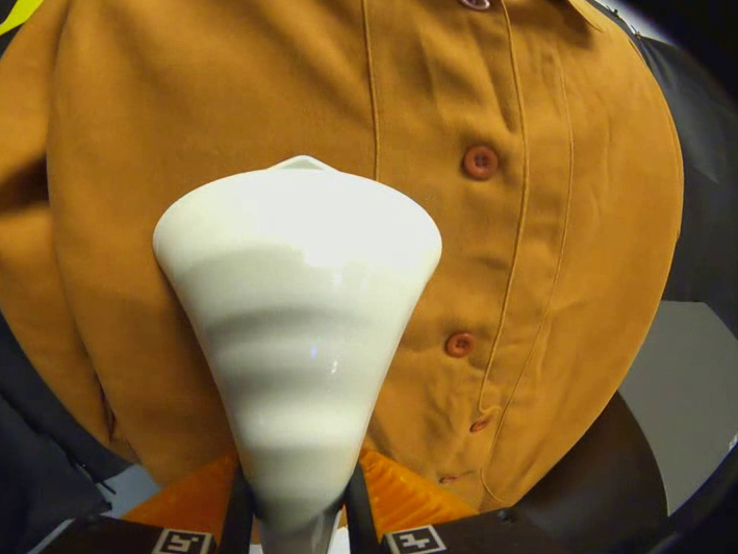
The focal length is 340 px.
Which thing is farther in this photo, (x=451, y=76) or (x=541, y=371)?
(x=541, y=371)

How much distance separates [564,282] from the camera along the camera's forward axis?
14.7cm

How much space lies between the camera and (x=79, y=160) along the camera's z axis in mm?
76

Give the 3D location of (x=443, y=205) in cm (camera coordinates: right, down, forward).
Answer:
(2.7, -2.8, 11.4)

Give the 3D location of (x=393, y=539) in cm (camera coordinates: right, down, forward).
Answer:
(1.0, 7.0, 5.7)

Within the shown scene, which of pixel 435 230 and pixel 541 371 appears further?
pixel 541 371

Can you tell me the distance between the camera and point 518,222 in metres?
0.124

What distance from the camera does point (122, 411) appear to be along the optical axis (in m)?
0.113

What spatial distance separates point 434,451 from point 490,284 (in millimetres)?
119

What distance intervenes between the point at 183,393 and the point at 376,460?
8.6 cm

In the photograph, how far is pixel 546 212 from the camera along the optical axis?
4.93 inches

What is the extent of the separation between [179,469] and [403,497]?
0.121 metres

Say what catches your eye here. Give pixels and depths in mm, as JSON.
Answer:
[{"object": "garment steamer", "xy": [298, 333], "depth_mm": 89}, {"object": "shirt", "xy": [251, 104], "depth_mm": 85}]

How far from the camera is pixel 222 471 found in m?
0.096

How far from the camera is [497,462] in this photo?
8.50 inches

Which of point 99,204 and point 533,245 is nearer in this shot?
point 99,204

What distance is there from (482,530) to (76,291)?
158mm

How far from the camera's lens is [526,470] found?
23.6 centimetres
